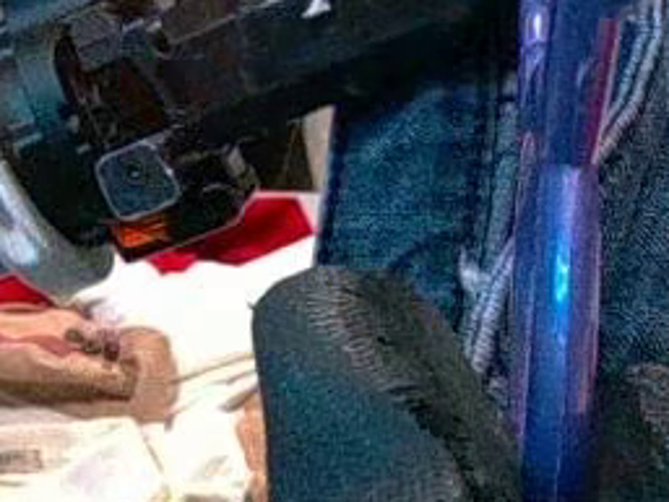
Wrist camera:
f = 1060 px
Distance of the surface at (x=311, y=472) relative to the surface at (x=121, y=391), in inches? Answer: 21.8 in
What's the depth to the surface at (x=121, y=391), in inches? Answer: 23.9 in
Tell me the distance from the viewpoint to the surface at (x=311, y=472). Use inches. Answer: 2.8 in
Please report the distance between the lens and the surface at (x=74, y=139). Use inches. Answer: 8.6 in
